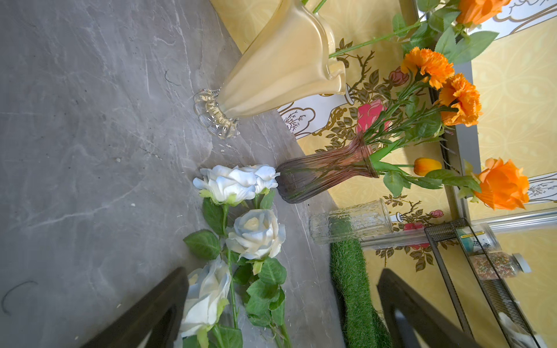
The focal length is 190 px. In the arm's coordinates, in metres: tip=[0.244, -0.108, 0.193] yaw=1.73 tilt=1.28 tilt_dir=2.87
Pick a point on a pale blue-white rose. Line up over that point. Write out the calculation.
Pale blue-white rose: pixel (256, 239)
Going straight down, the gripper lands at: (121, 292)
Error right in the image ≈ 0.103 m
Error up in the image ≈ 0.056 m
Image right, in the arm's axes = (cos(yaw), sin(yaw)) = (cos(1.73), sin(1.73)) = (-0.159, 0.987)
Image up, in the arm's axes = (-sin(yaw), cos(yaw)) = (-0.987, -0.159)
Move = error right × image right + error up × image up = 0.103 × (-0.159, 0.987) + 0.056 × (-0.987, -0.159) = (-0.072, 0.093) m
New position = tip + move = (0.244, -0.108) + (-0.072, 0.093) = (0.172, -0.015) m
Length of the move = √((-0.072)² + 0.093²) = 0.118 m
Lined up to begin with (within 0.02 m)? 0.118 ≥ 0.02, so no
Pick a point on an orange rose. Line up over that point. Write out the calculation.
Orange rose: pixel (503, 185)
Going straight down, the gripper lands at: (121, 292)
Error right in the image ≈ 0.276 m
Error up in the image ≈ 0.114 m
Image right, in the arm's axes = (cos(yaw), sin(yaw)) = (cos(1.73), sin(1.73)) = (-0.159, 0.987)
Image up, in the arm's axes = (-sin(yaw), cos(yaw)) = (-0.987, -0.159)
Move = error right × image right + error up × image up = 0.276 × (-0.159, 0.987) + 0.114 × (-0.987, -0.159) = (-0.156, 0.254) m
New position = tip + move = (0.244, -0.108) + (-0.156, 0.254) = (0.088, 0.146) m
Length of the move = √((-0.156)² + 0.254²) = 0.298 m
Lined up to begin with (within 0.02 m)? 0.298 ≥ 0.02, so no
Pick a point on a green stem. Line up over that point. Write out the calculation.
Green stem: pixel (416, 24)
Going straight down, the gripper lands at: (121, 292)
Error right in the image ≈ 0.173 m
Error up in the image ≈ 0.363 m
Image right, in the arm's axes = (cos(yaw), sin(yaw)) = (cos(1.73), sin(1.73)) = (-0.159, 0.987)
Image up, in the arm's axes = (-sin(yaw), cos(yaw)) = (-0.987, -0.159)
Move = error right × image right + error up × image up = 0.173 × (-0.159, 0.987) + 0.363 × (-0.987, -0.159) = (-0.386, 0.113) m
New position = tip + move = (0.244, -0.108) + (-0.386, 0.113) = (-0.142, 0.005) m
Length of the move = √((-0.386)² + 0.113²) = 0.402 m
Lined up to begin with (within 0.02 m)? 0.402 ≥ 0.02, so no
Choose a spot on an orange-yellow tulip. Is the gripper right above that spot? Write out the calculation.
Orange-yellow tulip: pixel (424, 164)
Going straight down, the gripper lands at: (121, 292)
Error right in the image ≈ 0.326 m
Error up in the image ≈ 0.200 m
Image right, in the arm's axes = (cos(yaw), sin(yaw)) = (cos(1.73), sin(1.73)) = (-0.159, 0.987)
Image up, in the arm's axes = (-sin(yaw), cos(yaw)) = (-0.987, -0.159)
Move = error right × image right + error up × image up = 0.326 × (-0.159, 0.987) + 0.200 × (-0.987, -0.159) = (-0.249, 0.290) m
New position = tip + move = (0.244, -0.108) + (-0.249, 0.290) = (-0.005, 0.182) m
Length of the move = √((-0.249)² + 0.290²) = 0.382 m
Lined up (within 0.02 m)? 0.382 ≥ 0.02, so no
